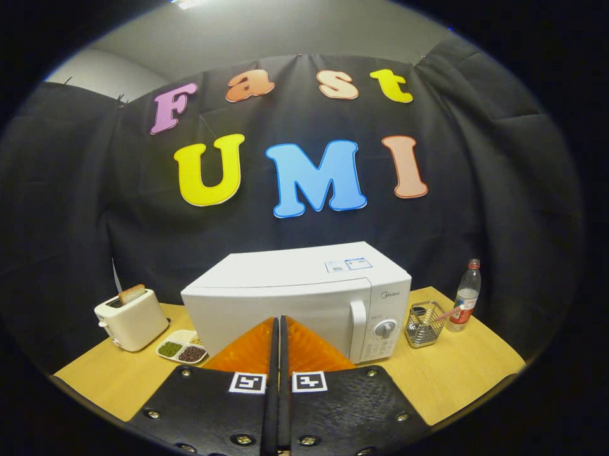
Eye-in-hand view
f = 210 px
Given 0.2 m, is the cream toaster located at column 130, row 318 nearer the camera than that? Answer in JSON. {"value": false}
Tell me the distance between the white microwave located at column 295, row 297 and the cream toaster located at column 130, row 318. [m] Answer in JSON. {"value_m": 0.452}
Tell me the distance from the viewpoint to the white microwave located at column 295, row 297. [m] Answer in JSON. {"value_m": 0.279}
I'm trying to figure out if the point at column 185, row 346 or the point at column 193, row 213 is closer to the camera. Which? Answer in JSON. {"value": "point at column 185, row 346"}
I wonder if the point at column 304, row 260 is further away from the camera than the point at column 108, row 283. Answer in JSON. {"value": false}
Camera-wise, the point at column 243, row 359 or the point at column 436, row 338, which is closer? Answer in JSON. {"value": "point at column 243, row 359"}
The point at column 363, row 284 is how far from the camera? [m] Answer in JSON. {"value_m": 0.282}
